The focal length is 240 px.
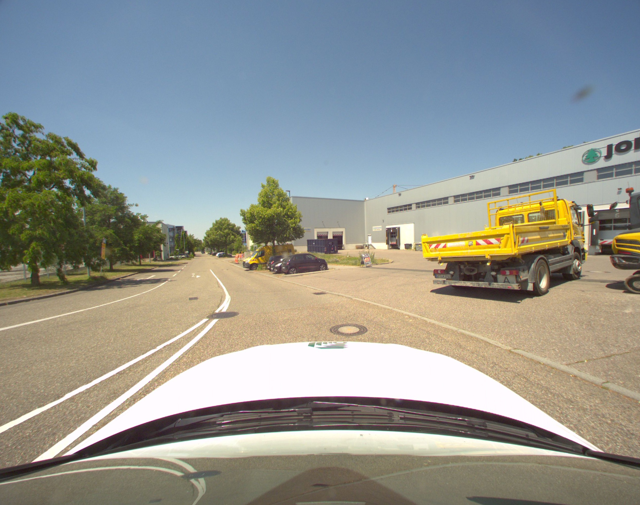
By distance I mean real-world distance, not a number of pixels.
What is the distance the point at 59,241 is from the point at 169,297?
861 centimetres

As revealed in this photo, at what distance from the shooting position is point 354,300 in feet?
25.5

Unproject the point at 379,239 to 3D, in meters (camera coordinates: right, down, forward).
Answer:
(12.17, -2.50, 52.53)

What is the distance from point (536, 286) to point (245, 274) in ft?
62.6

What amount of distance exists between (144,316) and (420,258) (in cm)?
2380

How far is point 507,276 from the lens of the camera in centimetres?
610

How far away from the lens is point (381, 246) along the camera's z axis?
2058 inches

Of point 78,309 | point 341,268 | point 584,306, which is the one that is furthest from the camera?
point 341,268

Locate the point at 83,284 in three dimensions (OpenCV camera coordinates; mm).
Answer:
(-14038, 1953, 13953)

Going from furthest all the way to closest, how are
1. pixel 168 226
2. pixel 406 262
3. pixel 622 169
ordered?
1. pixel 168 226
2. pixel 622 169
3. pixel 406 262

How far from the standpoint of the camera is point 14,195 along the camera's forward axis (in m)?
10.9

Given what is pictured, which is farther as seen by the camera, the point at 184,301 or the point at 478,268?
the point at 184,301

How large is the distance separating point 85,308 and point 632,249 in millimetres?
15477

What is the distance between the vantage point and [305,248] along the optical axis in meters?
49.8

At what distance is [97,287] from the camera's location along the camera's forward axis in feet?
46.0

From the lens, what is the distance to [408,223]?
45.4 metres

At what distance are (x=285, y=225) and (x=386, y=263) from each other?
1032 centimetres

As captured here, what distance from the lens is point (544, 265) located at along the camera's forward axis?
6457 millimetres

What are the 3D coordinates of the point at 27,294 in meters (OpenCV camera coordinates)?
(-13.29, 1.91, 10.70)

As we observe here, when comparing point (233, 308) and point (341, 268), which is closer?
point (233, 308)

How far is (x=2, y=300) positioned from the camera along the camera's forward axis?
364 inches

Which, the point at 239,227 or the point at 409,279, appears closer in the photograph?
the point at 409,279

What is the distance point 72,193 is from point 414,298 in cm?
1965
